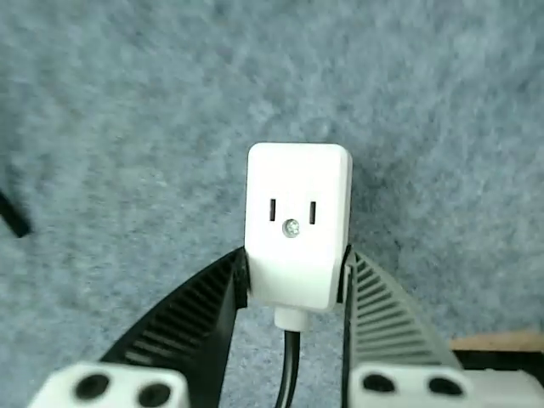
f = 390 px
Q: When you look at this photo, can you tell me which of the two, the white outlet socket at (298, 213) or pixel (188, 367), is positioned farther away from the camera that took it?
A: The white outlet socket at (298, 213) is farther.
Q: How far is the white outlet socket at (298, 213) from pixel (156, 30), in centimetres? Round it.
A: Just about 7 cm.
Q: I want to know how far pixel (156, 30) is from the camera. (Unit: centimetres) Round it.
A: Maybe 12 cm.
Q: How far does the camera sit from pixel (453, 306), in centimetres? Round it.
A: 16 cm.
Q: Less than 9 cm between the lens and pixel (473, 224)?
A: No.
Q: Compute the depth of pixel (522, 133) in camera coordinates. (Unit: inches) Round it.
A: Maybe 5 in.
